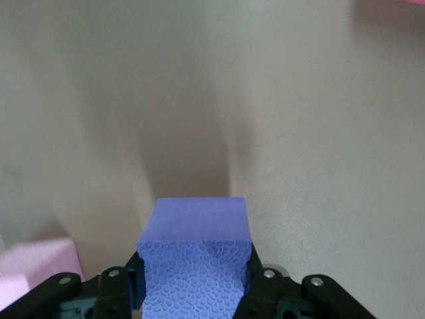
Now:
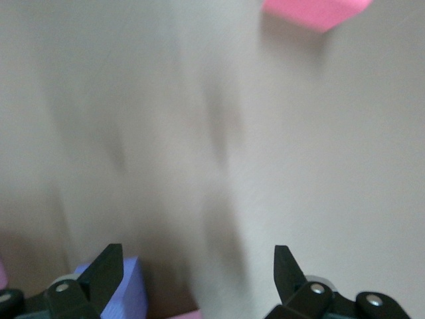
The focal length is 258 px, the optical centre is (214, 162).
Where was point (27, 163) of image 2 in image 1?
[106, 180]
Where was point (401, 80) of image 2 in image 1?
out of view
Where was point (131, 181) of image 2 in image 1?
[206, 195]
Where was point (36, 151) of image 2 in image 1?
[114, 167]
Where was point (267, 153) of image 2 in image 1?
[357, 157]
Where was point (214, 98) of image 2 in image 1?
[294, 100]
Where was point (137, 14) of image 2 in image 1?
[208, 19]
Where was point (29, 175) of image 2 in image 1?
[108, 191]
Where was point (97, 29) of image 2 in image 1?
[170, 40]
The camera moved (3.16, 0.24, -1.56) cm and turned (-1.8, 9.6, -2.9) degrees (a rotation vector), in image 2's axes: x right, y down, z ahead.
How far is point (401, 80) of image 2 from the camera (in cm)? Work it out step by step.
In image 1: out of view, so can't triangulate
Depth ≈ 23.8 cm
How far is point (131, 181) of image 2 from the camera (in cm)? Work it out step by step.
In image 1: (206, 195)
Lens distortion: small
With the camera's turn undone = (206, 195) rotated by (1.8, -9.6, 2.9) degrees = (161, 186)
Shift in x = 161 - 131 = 30 px
Pixels from centre = 161 - 214 = -53 px
Depth = (focal length × move right - pixels from centre × move ahead) / shift = (258 × 3.16 - (-53) × (-1.56)) / 30 = (815.28 - 82.68) / 30 = 732.6 / 30 = 24.4 cm
